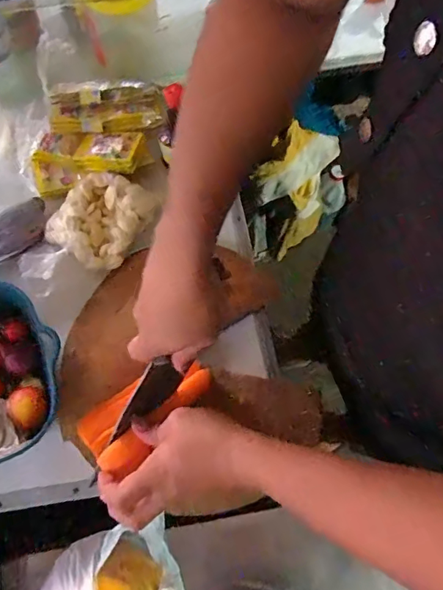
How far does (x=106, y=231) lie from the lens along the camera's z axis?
625 millimetres

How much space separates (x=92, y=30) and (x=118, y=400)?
57.9cm

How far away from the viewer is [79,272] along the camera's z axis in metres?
0.604

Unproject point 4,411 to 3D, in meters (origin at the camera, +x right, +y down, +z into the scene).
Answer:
(-0.251, 0.131, 0.532)

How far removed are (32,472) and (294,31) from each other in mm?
542

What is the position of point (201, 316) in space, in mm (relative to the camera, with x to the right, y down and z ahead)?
(-21, 17, 441)

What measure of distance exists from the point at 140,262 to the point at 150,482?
28.2 centimetres

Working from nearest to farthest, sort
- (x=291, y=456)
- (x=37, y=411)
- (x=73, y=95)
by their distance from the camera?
(x=291, y=456)
(x=37, y=411)
(x=73, y=95)

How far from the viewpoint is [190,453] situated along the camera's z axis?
46.5 cm

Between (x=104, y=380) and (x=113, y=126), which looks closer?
(x=104, y=380)

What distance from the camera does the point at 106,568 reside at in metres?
0.504

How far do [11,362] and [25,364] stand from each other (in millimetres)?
17

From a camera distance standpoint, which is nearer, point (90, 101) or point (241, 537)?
point (241, 537)

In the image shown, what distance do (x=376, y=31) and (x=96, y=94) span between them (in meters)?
0.401

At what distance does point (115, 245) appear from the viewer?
62.0cm

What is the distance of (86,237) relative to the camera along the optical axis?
61.4 centimetres

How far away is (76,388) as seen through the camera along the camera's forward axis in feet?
1.845

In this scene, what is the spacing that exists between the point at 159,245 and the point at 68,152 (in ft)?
1.032

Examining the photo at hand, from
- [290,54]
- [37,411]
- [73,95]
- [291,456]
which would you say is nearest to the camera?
[290,54]

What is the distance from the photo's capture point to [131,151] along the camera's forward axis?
651 millimetres

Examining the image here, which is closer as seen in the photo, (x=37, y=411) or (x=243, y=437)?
(x=243, y=437)

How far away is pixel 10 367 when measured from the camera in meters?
0.555

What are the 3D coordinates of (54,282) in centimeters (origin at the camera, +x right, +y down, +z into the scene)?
(-22.2, -1.9, 60.1)
